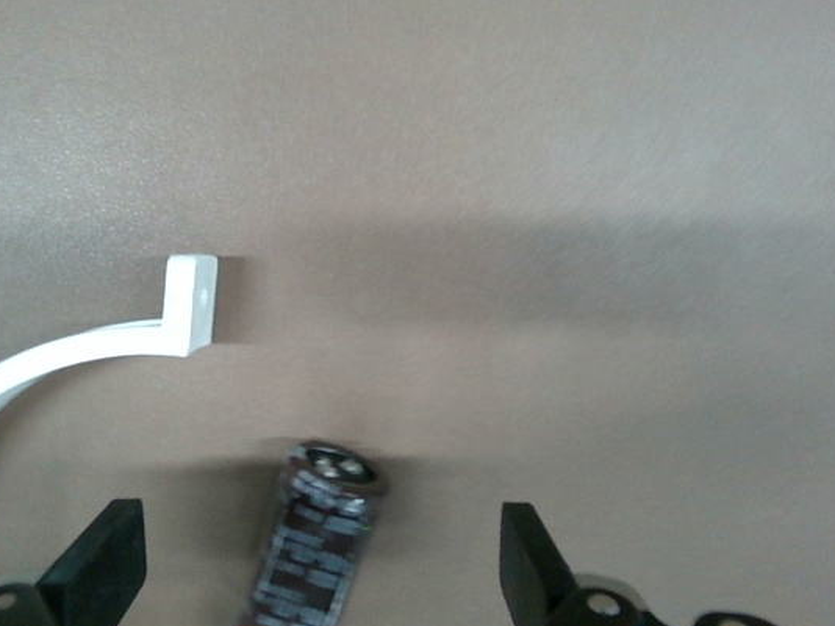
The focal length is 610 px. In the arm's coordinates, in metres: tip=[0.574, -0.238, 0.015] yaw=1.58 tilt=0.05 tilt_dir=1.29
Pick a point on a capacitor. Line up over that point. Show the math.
Capacitor: pixel (332, 490)
Going straight down, the gripper lands at: (321, 535)
Offset right in the picture ≈ 0.003 m
Offset up in the picture ≈ 0.016 m
Picture right, in the arm's axes = (cos(yaw), sin(yaw)) = (cos(1.58), sin(1.58)) = (-0.009, 1.000)
Picture up, in the arm's axes = (-sin(yaw), cos(yaw)) = (-1.000, -0.009)
Move = offset right · picture right + offset up · picture up = 0.003 · (-0.009, 1.000) + 0.016 · (-1.000, -0.009) = (-0.016, 0.003) m
Target = tip + move = (0.574, -0.238) + (-0.016, 0.003) = (0.558, -0.235) m
Length of the move = √((-0.016)² + 0.003²) = 0.016 m
Lined up already (within 0.02 m)? 0.016 < 0.02, so yes
